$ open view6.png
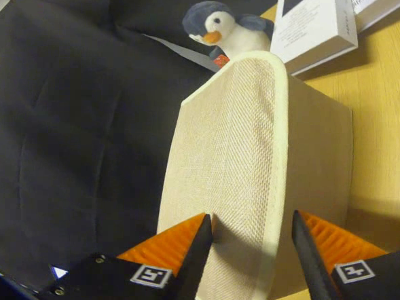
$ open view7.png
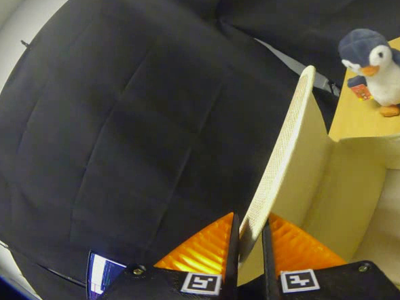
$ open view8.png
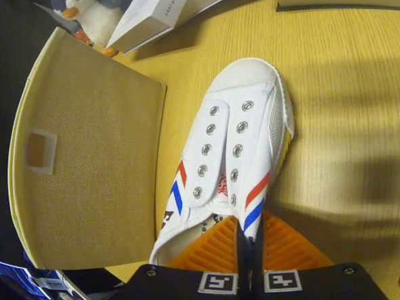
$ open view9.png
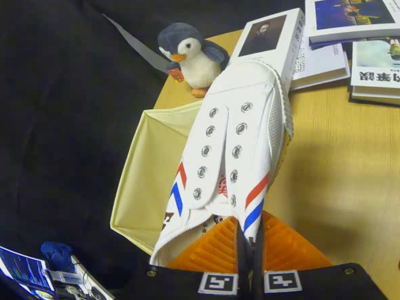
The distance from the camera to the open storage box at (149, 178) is 439mm.
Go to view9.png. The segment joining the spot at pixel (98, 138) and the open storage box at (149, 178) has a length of 717mm.
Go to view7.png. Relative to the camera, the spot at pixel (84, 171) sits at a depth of 829mm.
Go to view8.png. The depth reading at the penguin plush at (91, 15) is 331mm.
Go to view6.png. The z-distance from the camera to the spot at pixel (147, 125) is 1002mm.
